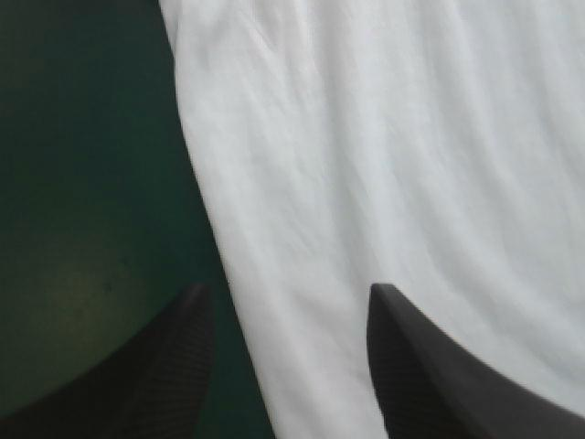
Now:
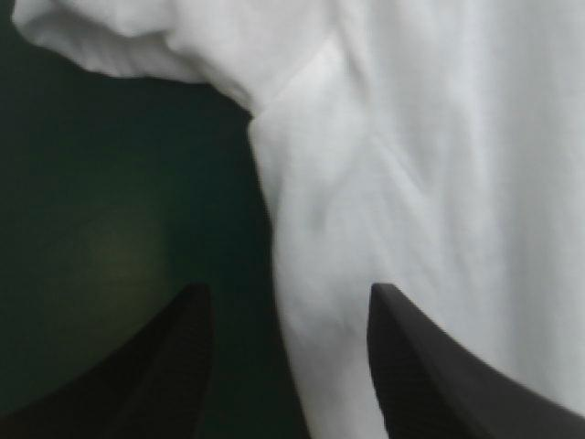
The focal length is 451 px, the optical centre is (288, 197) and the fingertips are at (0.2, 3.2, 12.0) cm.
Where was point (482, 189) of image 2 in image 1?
[306, 46]
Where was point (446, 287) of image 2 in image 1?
[292, 113]
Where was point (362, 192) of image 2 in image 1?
[234, 48]
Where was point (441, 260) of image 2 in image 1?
[286, 95]
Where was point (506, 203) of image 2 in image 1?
[322, 57]
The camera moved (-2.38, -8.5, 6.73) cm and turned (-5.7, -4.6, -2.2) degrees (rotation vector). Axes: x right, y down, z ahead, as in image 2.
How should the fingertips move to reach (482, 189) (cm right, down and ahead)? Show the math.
Match in image 1: (306, 46)
Lens distortion: small
Corrected for the turn = (306, 46) rotated by (5.7, 4.6, 2.2) degrees = (351, -6)
Parallax in y = -6 − 189 = -195 px
Pixels from centre = -6 − 197 = -203 px
Depth = (focal length × move down − pixels from centre × move ahead) / parallax = (451 × (-8.5) − (-203) × 6.73) / (-195) = (-3833.5 − (-1366.19)) / (-195) = -2467.31 / (-195) = 12.7 cm
Right of the camera = (x − centre x) × depth / focal length = (482 − 288) × 12.7 / 451 = 5.5 cm
Down from the camera = (y − centre y) × depth / focal length = (189 − 197) × 12.7 / 451 = -0.2 cm
From the fingertips = (right, down, depth) − fingertips = (5.5, -0.2, 12.7) − (0.2, 3.2, 12.0) = (5.3, -3.4, 0.7) cm
Between the fingers? no
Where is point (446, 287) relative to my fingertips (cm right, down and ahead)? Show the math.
Match in image 1: (292, 113)
Lens distortion: small
Corrected for the turn = (292, 113) rotated by (5.7, 4.6, 2.2) degrees = (333, 66)
Parallax in y = 66 − 287 = -221 px
Pixels from centre = 66 − 197 = -131 px
Depth = (focal length × move down − pixels from centre × move ahead) / parallax = (451 × (-8.5) − (-131) × 6.73) / (-221) = (-3833.5 − (-881.63)) / (-221) = -2951.87 / (-221) = 13.4 cm
Right of the camera = (x − centre x) × depth / focal length = (446 − 288) × 13.4 / 451 = 4.7 cm
Down from the camera = (y − centre y) × depth / focal length = (287 − 197) × 13.4 / 451 = 2.7 cm
From the fingertips = (right, down, depth) − fingertips = (4.7, 2.7, 13.4) − (0.2, 3.2, 12.0) = (4.5, -0.5, 1.4) cm
Between the fingers? maybe
